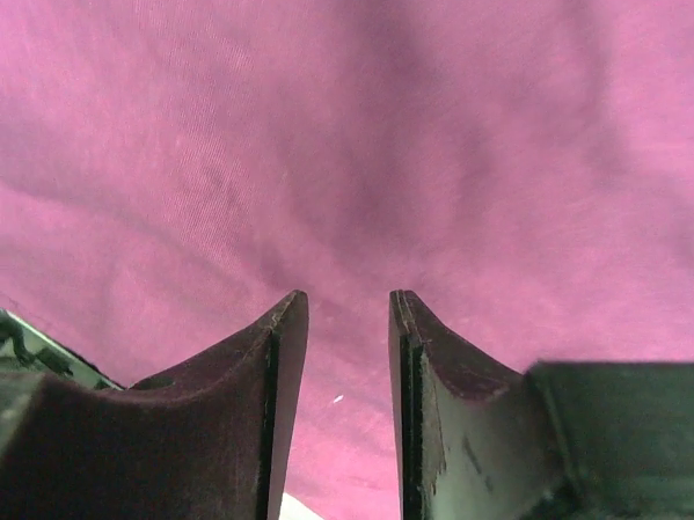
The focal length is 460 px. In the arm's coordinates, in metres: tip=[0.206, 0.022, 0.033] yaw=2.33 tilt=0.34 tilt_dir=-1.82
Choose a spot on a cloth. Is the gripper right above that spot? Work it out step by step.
Cloth: pixel (503, 143)
Where the gripper would land: (360, 255)
Error right in the picture ≈ 0.043 m
Error up in the picture ≈ 0.048 m
Picture right, in the arm's axes = (cos(yaw), sin(yaw)) = (cos(2.33), sin(2.33)) = (-0.688, 0.725)
Picture up, in the arm's axes = (-sin(yaw), cos(yaw)) = (-0.725, -0.688)
Move = error right × picture right + error up × picture up = 0.043 × (-0.688, 0.725) + 0.048 × (-0.725, -0.688) = (-0.064, -0.002) m
Goal = tip + move = (0.206, 0.022) + (-0.064, -0.002) = (0.142, 0.020) m
Length of the move = √((-0.064)² + (-0.002)²) = 0.064 m
Lined up (within 0.02 m)? 0.064 ≥ 0.02, so no
